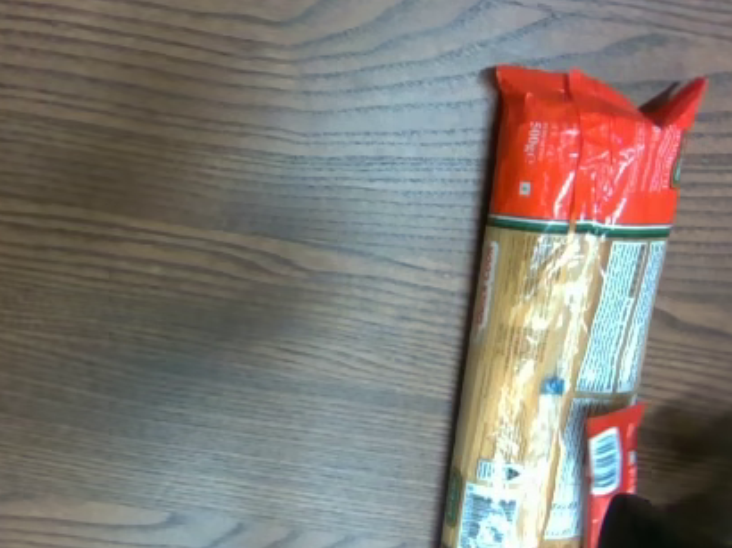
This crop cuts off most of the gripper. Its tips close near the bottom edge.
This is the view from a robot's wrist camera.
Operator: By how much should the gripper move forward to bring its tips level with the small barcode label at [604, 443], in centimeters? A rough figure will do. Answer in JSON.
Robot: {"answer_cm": 16}
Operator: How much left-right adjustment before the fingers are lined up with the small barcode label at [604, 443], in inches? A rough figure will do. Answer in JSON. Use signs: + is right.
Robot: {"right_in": 6}
